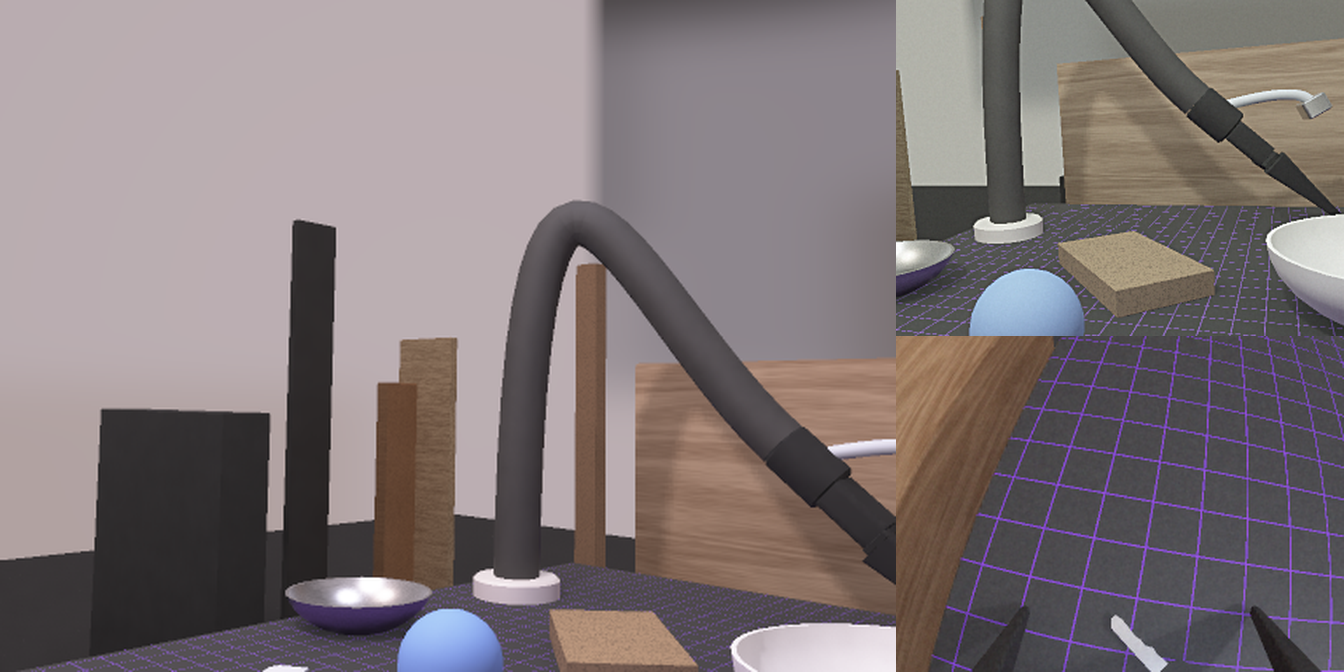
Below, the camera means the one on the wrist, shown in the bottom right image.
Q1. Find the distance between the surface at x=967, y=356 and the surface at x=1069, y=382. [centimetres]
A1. 25.9 cm

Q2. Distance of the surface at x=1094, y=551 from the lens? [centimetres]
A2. 14.3 cm

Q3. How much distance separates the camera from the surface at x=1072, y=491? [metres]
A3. 0.156 m

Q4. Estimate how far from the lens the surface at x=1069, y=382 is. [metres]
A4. 0.190 m

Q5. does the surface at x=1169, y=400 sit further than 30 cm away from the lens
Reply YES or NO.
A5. NO

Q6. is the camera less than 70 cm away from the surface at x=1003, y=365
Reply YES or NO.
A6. YES

